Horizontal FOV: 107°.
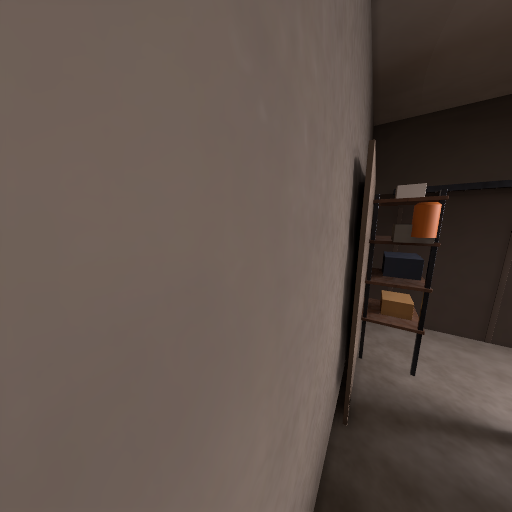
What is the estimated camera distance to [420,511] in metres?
0.962

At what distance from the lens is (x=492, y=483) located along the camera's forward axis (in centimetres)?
105.9

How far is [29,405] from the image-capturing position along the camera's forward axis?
0.092m

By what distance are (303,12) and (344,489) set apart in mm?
1912

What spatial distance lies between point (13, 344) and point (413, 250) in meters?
3.228

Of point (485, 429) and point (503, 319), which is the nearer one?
point (485, 429)

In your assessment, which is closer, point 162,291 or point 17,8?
point 17,8

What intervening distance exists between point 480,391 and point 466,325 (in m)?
1.006

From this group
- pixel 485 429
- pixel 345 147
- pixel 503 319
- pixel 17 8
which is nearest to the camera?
pixel 17 8

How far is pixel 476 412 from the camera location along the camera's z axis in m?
1.444

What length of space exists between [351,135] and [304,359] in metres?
1.005

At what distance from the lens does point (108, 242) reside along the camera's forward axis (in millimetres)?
113

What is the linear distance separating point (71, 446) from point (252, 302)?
0.624ft

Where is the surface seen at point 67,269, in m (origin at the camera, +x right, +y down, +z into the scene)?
(-0.100, 0.007, 0.099)

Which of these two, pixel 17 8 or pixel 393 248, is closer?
pixel 17 8

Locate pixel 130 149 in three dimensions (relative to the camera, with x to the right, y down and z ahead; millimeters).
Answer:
(-80, -68, 119)

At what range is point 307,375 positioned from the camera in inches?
22.92

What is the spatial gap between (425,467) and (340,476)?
1.744 feet

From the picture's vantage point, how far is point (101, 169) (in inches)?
4.23

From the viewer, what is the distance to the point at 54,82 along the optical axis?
0.293 ft

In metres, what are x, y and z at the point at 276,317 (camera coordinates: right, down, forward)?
(0.037, 0.111, 0.338)

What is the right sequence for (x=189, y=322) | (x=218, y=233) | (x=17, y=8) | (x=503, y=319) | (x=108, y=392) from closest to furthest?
(x=17, y=8)
(x=108, y=392)
(x=189, y=322)
(x=218, y=233)
(x=503, y=319)

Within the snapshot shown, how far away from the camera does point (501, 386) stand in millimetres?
1661
